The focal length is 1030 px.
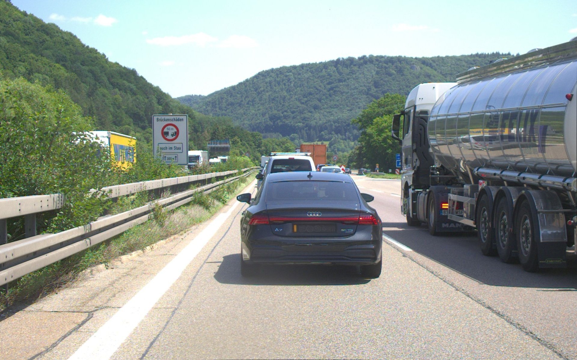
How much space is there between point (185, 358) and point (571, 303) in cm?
522

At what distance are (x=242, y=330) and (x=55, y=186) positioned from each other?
3596mm

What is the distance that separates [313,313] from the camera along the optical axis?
417 inches

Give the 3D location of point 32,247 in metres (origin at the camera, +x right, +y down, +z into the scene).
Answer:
(-2.63, 0.73, 10.65)

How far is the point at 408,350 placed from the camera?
338 inches

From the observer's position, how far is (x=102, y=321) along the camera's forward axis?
1003 cm

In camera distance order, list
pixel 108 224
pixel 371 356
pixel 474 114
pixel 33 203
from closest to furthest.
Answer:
pixel 371 356 < pixel 33 203 < pixel 108 224 < pixel 474 114

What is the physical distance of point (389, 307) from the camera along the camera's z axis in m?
11.1

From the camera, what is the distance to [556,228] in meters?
13.6

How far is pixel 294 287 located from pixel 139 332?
3.75 m

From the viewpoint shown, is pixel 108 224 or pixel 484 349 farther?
pixel 108 224

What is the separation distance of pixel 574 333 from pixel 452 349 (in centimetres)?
157

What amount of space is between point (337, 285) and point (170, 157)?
93.2ft

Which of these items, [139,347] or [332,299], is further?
[332,299]

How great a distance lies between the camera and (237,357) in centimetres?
822

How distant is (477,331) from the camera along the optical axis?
955 centimetres

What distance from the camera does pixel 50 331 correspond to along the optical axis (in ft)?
30.7

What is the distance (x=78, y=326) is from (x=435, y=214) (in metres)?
14.4

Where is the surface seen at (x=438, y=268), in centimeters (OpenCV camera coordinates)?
(225, 137, 1533)

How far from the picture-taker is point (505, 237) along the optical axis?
645 inches

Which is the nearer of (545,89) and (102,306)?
(102,306)

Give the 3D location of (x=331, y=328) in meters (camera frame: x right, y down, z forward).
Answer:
(0.42, 1.42, 9.66)

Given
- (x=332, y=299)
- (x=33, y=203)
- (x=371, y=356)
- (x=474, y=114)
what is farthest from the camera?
(x=474, y=114)
